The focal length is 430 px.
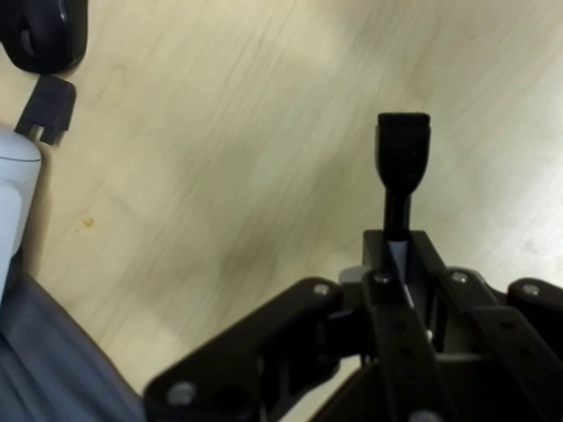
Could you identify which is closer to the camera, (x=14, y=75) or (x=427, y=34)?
(x=427, y=34)

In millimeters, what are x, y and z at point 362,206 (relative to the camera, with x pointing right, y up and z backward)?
(57, 4, -300)

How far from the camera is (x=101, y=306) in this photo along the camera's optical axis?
1.129ft

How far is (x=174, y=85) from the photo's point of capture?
0.323 meters

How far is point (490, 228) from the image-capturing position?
11.19 inches

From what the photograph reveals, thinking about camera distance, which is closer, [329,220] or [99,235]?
[329,220]

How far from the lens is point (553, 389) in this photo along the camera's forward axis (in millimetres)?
72

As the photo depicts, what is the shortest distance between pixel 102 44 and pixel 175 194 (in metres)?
0.124

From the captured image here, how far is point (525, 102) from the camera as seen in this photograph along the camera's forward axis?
27.6 cm

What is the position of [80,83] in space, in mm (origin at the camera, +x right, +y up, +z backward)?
(-151, 96, -338)

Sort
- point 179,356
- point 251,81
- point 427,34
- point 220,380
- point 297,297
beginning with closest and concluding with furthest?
point 220,380 → point 297,297 → point 427,34 → point 251,81 → point 179,356

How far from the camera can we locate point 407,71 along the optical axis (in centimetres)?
29.0

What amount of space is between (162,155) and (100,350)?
156 millimetres

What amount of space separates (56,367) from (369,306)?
30.1cm

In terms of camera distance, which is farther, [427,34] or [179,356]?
[179,356]

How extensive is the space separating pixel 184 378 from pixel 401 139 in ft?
0.341

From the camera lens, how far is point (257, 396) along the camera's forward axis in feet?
0.283

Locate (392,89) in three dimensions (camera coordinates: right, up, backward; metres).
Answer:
(0.077, 0.084, -0.292)

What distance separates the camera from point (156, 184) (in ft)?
1.083

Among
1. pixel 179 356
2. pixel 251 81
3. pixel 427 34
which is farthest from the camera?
pixel 179 356

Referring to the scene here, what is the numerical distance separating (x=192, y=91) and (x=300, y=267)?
15.1 centimetres

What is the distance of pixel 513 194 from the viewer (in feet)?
0.919

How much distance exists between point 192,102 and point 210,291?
5.49 inches
